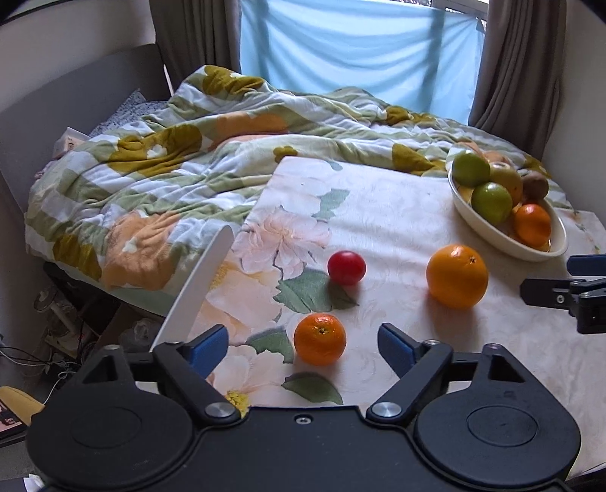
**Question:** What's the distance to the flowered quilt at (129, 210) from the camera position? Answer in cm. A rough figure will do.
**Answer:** 60 centimeters

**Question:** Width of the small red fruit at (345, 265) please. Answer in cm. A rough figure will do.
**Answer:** 3 centimeters

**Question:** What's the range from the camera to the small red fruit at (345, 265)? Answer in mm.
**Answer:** 224 millimeters

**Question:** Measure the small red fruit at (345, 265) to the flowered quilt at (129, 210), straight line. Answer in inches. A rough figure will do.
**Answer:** 24 inches

